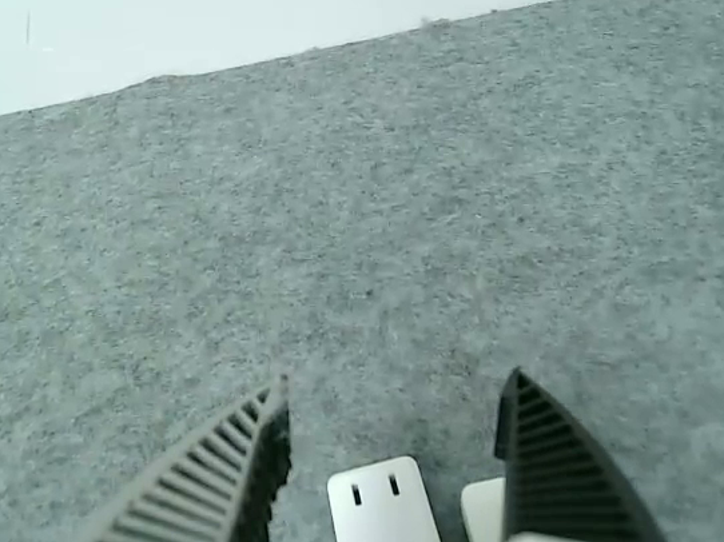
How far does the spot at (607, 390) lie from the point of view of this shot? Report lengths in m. Roughly 0.215 m.
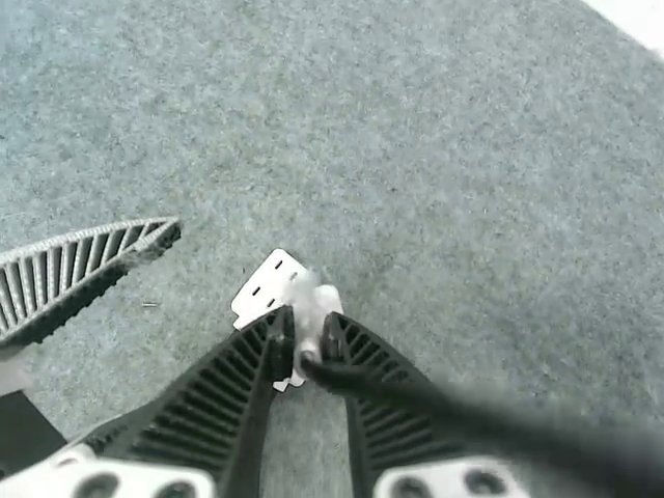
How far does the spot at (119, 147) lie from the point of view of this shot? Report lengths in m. Roughly 0.328 m.
